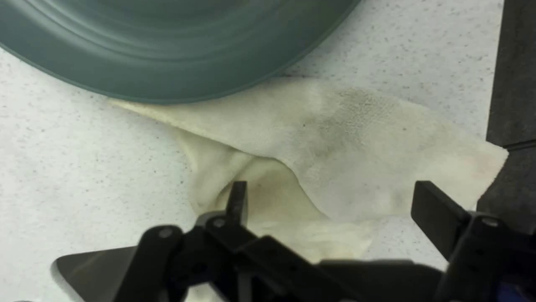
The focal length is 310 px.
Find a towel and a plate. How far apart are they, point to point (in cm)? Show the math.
Towel: at (332, 146), depth ≈ 21.0 cm
Plate: at (161, 51), depth ≈ 18.7 cm
Gap across the image ≈ 12.3 cm
Depth gap = 21.0 − 18.7 = 2.3 cm
Total distance = √(gap across the image² + depth gap²) = √(12.3² + 2.3²) = 12.5 cm
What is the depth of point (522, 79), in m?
1.022
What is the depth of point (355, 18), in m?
0.176
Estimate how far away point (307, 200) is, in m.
0.218
